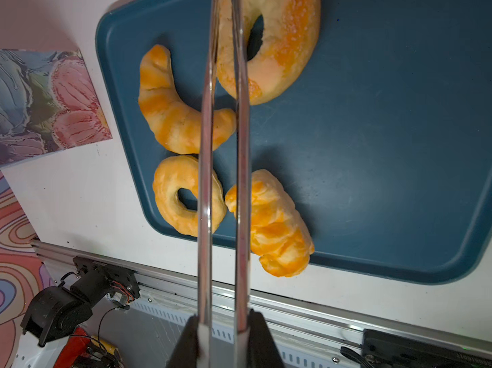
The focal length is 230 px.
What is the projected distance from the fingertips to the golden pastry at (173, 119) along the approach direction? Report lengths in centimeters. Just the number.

17.7

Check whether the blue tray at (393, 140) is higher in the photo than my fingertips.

yes

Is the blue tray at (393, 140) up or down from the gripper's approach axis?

up

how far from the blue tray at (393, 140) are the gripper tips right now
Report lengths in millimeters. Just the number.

201

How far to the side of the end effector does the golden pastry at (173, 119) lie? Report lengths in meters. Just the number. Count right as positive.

-0.052

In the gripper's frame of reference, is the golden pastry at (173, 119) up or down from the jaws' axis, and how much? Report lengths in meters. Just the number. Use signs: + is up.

0.052

